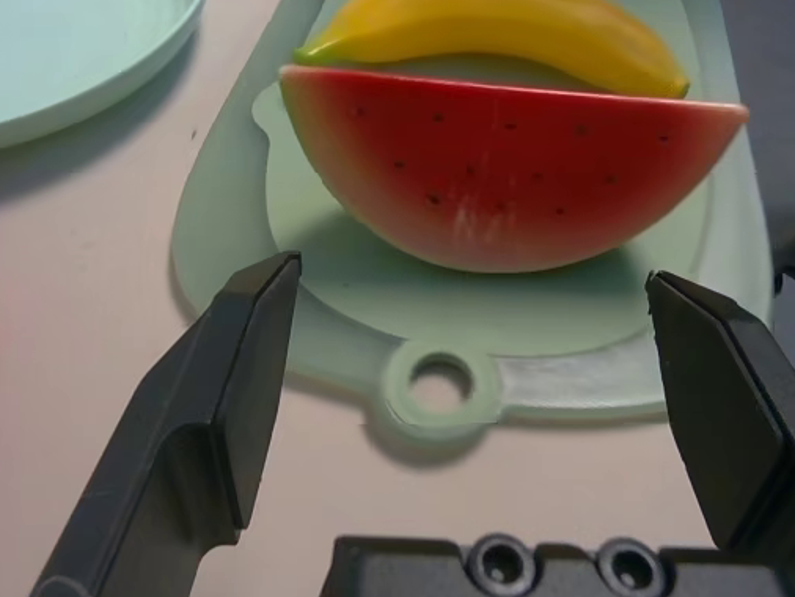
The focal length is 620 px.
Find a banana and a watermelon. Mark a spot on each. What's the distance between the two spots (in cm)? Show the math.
Banana: at (550, 21), depth ≈ 25.4 cm
Watermelon: at (476, 176), depth ≈ 17.6 cm
Difference in the image plane ≈ 8.2 cm
Depth difference = 25.4 - 17.6 = 7.8 cm
Distance = √(difference in the image plane² + depth difference²) = √(8.2² + 7.8²) = 11.3 cm
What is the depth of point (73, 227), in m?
0.227
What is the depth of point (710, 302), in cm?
10.5
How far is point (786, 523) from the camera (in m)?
0.082
